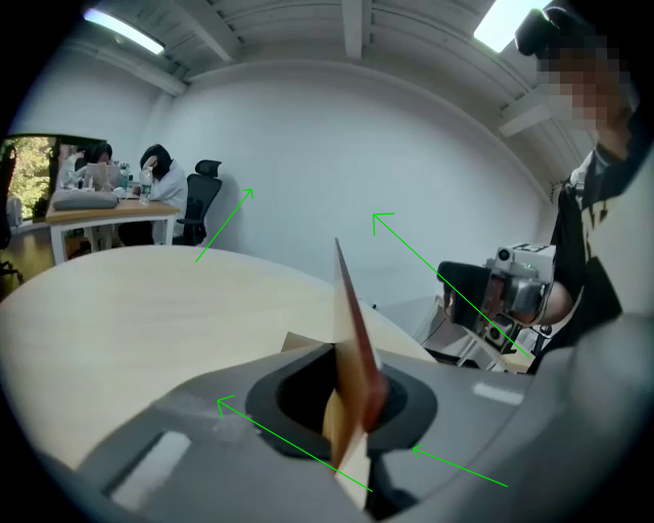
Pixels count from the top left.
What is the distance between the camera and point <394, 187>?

1.19 m

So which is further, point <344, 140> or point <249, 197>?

Point <249, 197>

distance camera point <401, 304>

1.45 m

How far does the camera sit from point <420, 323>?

1.47 m

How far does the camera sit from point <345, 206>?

1.29 m

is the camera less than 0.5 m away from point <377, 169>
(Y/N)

N

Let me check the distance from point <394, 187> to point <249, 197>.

1.36 m

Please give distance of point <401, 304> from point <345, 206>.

1.08 m

